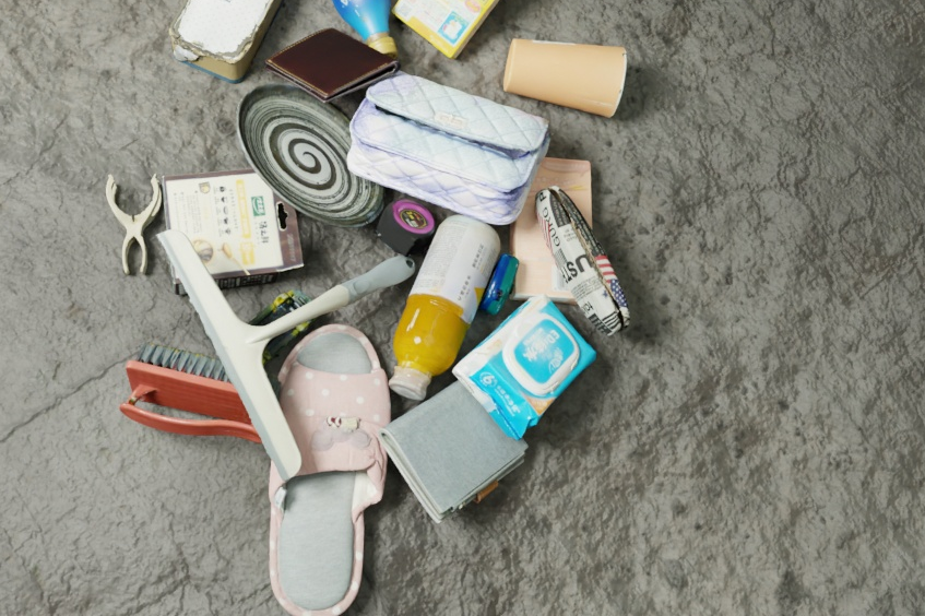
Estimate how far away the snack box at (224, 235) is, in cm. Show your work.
Edges: (165, 227), (299, 227)
Actual size ≈ 13.3 cm
Size in pixels = 299 - 165 = 134 px
Focal length ≈ 1000 px
Depth = focal length × actual size / size in pixels = 1000 × 13.3 / 134 = 99.3 cm
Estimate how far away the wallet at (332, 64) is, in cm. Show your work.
Edges: (266, 63), (398, 67)
Actual size ≈ 13.8 cm
Size in pixels = √((398 - 266)² + (67 - 63)²) = 132 px
Depth = focal length × actual size / size in pixels = 1000 × 13.8 / 132 = 104.5 cm
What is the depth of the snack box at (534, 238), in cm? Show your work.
Edges: (559, 158), (523, 299)
Actual size ≈ 15.5 cm
Size in pixels = √((559 - 523)² + (299 - 158)²) = 146 px
Depth = focal length × actual size / size in pixels = 1000 × 15.5 / 146 = 106.2 cm
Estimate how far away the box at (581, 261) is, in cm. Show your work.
Edges: (544, 188), (617, 333)
Actual size ≈ 16.3 cm
Size in pixels = √((617 - 544)² + (333 - 188)²) = 162 px
Depth = focal length × actual size / size in pixels = 1000 × 16.3 / 162 = 100.6 cm
